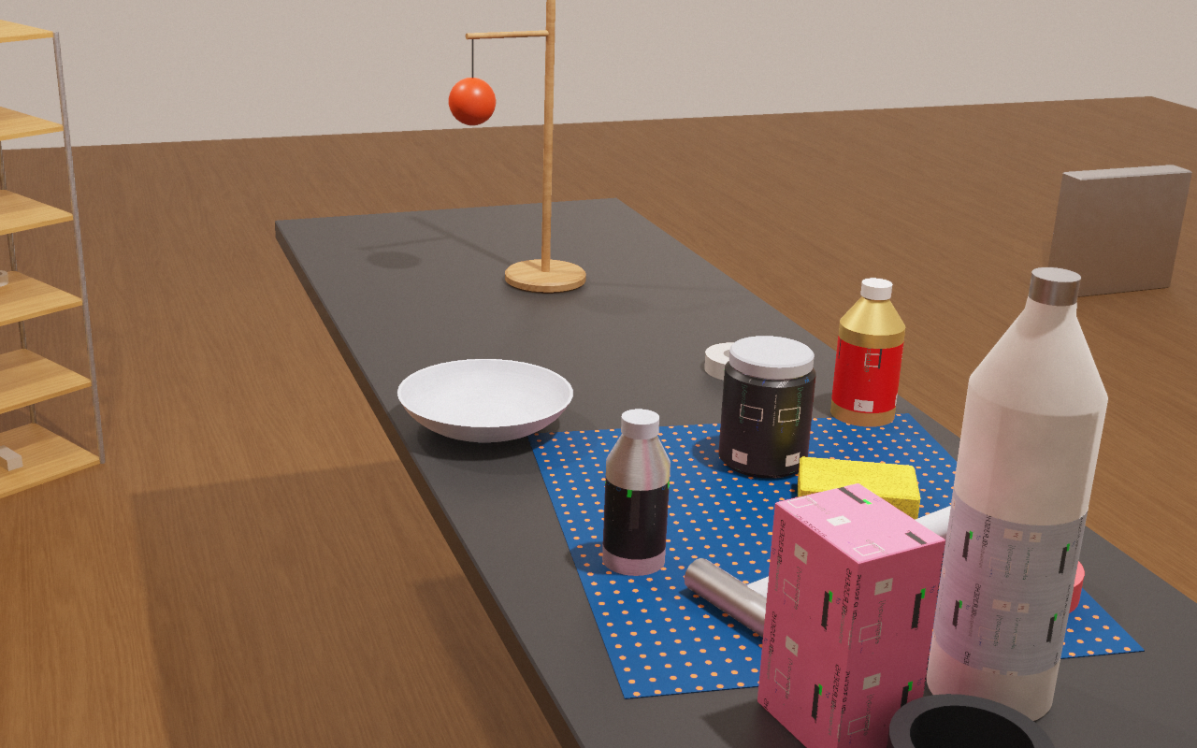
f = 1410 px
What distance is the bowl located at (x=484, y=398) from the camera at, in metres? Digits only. 1.45
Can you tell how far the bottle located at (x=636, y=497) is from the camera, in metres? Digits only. 1.12
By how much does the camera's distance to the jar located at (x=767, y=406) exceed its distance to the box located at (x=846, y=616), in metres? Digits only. 0.41
